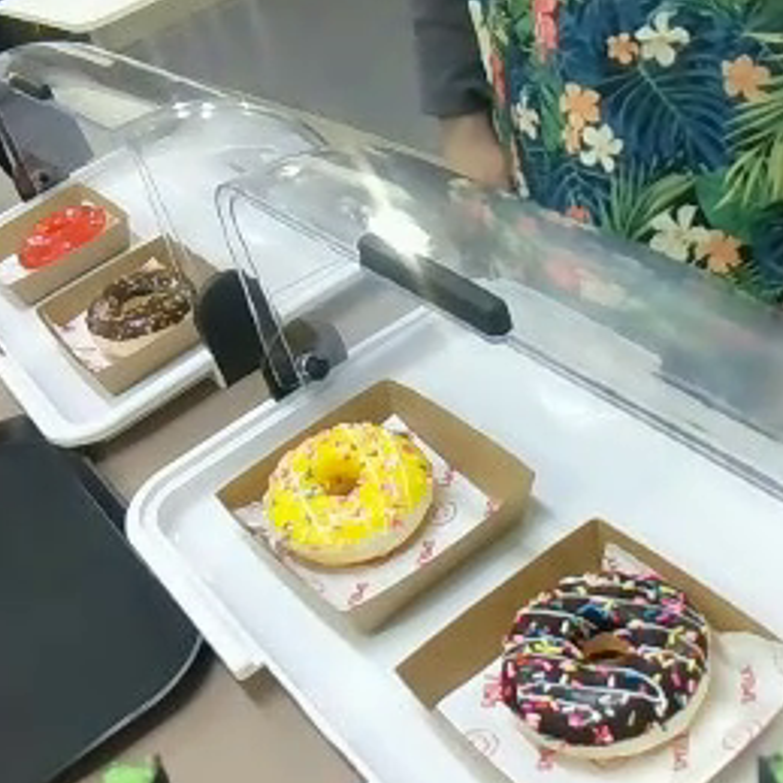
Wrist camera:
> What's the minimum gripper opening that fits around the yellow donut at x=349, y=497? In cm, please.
9.3
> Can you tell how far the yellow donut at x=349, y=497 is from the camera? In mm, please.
598
